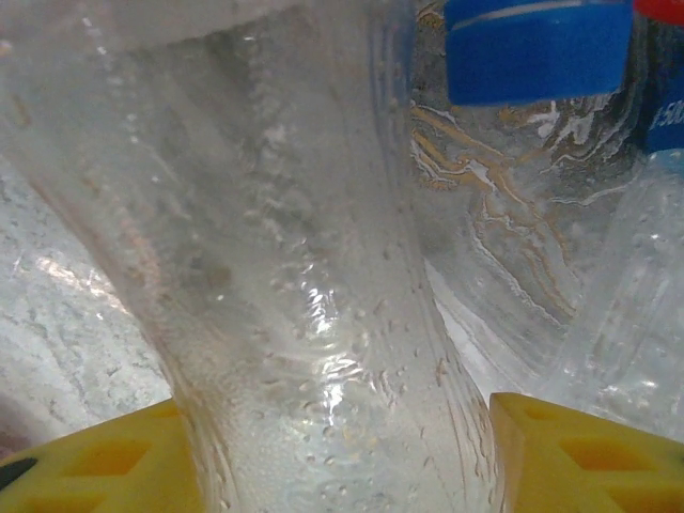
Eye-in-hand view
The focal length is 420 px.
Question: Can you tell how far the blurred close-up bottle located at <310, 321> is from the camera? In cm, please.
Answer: The blurred close-up bottle located at <310, 321> sits about 9.8 cm away.

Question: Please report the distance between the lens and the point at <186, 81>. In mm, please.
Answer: I'd say 92 mm.

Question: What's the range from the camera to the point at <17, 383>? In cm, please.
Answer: About 10.4 cm.

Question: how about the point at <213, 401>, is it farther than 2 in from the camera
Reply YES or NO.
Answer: YES

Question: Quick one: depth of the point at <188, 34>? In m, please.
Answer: Approximately 0.089 m.

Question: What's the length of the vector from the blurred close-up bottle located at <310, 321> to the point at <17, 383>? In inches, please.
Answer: Roughly 3.0 in.

